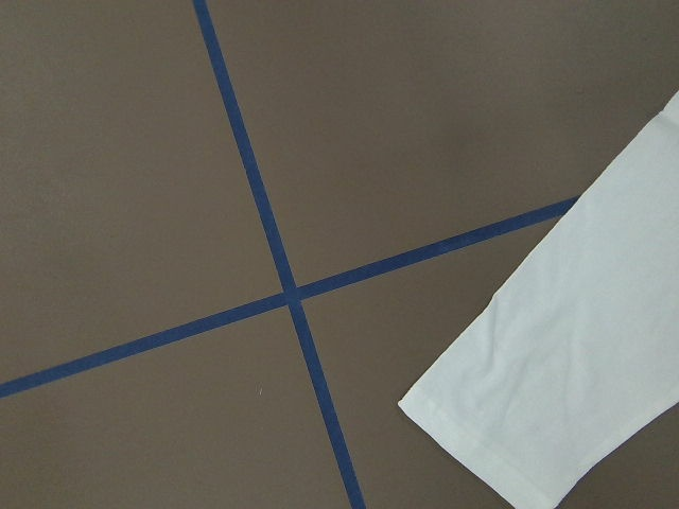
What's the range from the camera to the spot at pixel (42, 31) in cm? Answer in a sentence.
The spot at pixel (42, 31) sits about 37.8cm away.

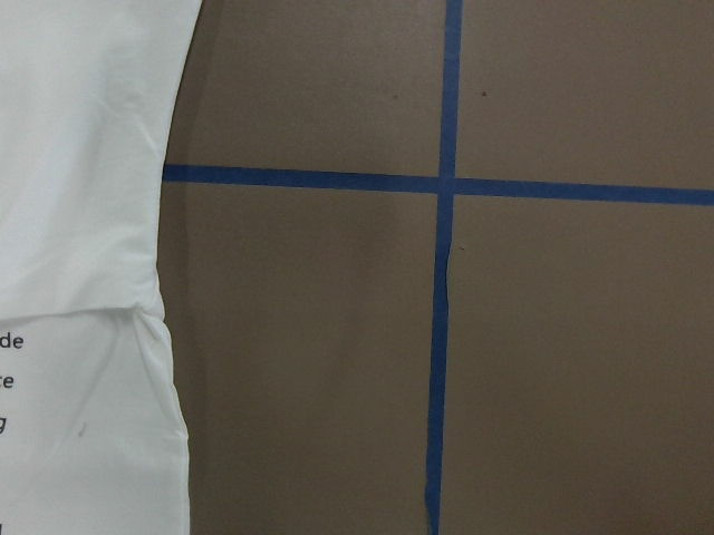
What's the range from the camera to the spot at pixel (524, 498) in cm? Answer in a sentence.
The spot at pixel (524, 498) sits about 31.8cm away.

